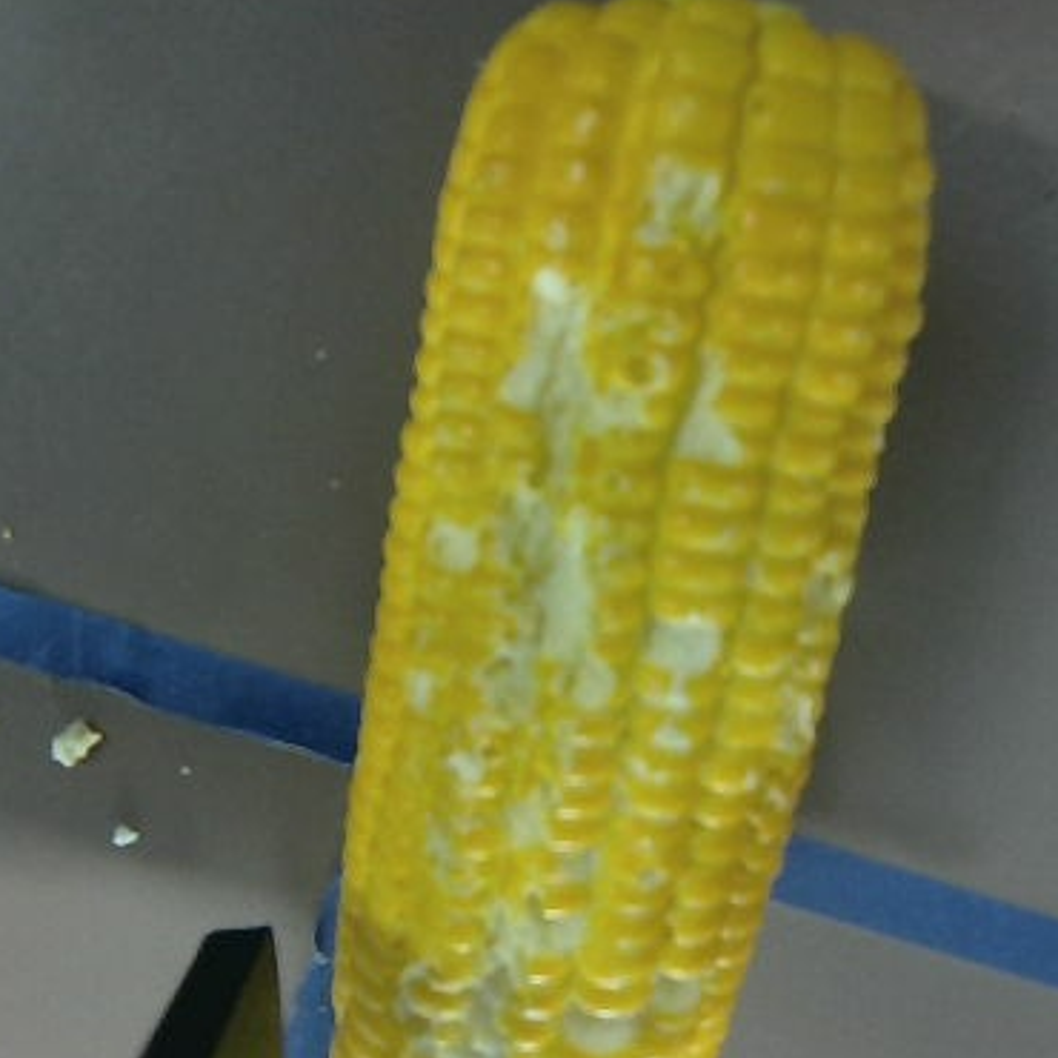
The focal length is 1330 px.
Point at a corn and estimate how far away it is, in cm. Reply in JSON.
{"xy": [673, 304], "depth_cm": 11.9}
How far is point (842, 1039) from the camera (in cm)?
18.8
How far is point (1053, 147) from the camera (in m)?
0.17
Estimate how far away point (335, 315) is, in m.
0.17
